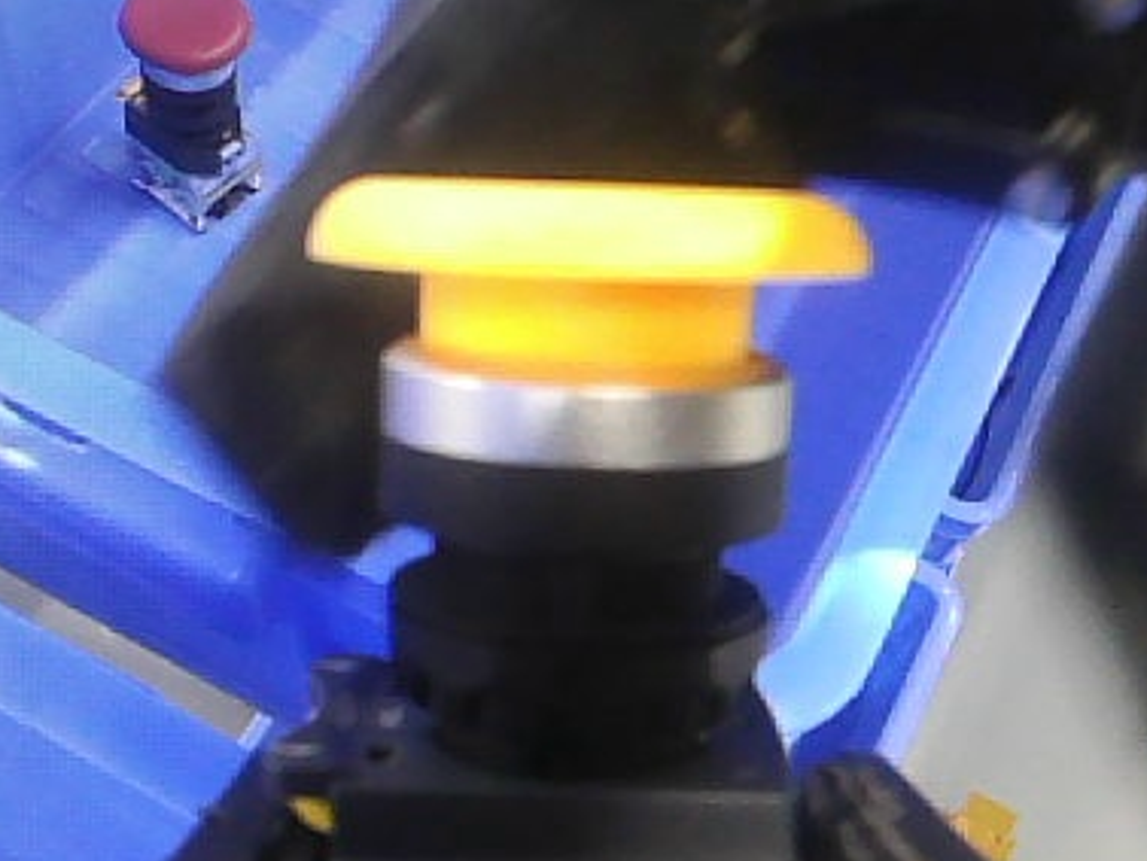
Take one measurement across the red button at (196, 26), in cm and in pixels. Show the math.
Actual size ≈ 3.9 cm
Opposite edges: (127, 4), (248, 44)
Size in pixels = sqrt((248 - 127)^2 + (44 - 4)^2) = 127 px
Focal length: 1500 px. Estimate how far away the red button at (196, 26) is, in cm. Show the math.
Depth = focal length * actual size / size in pixels = 1500 * 3.9 / 127 = 46.1 cm
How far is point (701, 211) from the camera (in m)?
0.10
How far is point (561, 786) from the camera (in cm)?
10.8
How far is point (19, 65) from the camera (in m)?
0.49
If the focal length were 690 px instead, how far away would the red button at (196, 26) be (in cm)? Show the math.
Depth = focal length * actual size / size in pixels = 690 * 3.9 / 127 = 21.2 cm
